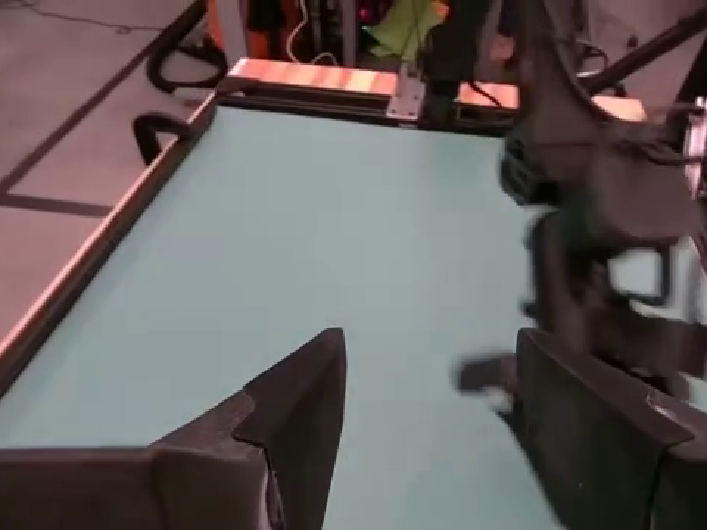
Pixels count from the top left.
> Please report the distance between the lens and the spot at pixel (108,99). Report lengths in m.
About 2.293 m
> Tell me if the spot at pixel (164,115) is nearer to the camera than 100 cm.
Yes
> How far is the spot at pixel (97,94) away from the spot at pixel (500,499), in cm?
About 254.9 cm
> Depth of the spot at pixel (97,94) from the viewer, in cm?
About 233.0 cm
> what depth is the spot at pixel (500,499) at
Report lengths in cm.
About 39.9 cm
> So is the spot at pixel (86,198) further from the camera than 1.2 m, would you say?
Yes
